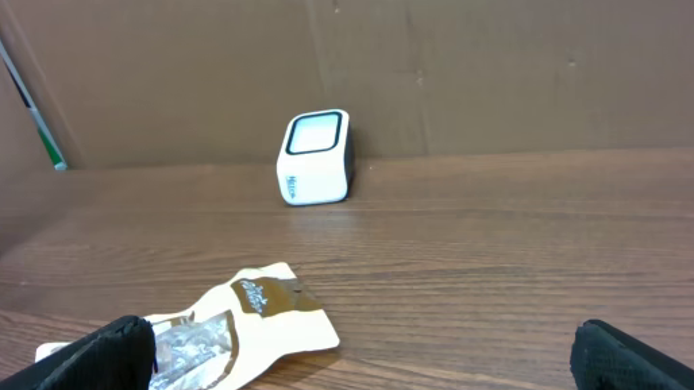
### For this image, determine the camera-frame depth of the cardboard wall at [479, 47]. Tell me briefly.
Looks like 55.1 centimetres.

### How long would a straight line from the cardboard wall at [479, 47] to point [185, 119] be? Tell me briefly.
That's roughly 51.9 centimetres.

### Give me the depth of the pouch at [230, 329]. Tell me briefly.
Depth: 36.4 centimetres.

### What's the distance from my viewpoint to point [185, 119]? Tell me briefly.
Point [185, 119] sits about 78.7 centimetres away.

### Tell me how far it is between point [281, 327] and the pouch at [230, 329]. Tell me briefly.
Approximately 4.8 centimetres.

